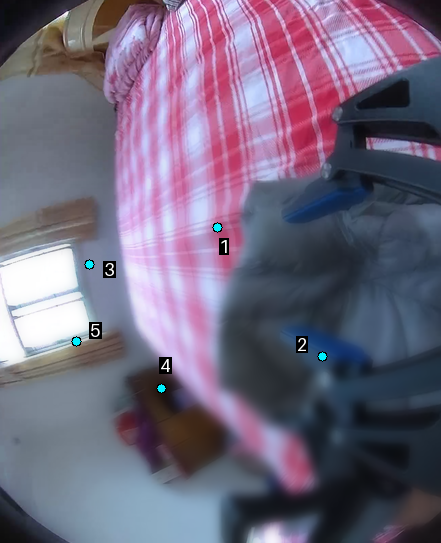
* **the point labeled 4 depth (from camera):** 189.7 centimeters
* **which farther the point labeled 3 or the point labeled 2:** The point labeled 3
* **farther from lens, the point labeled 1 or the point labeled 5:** The point labeled 5
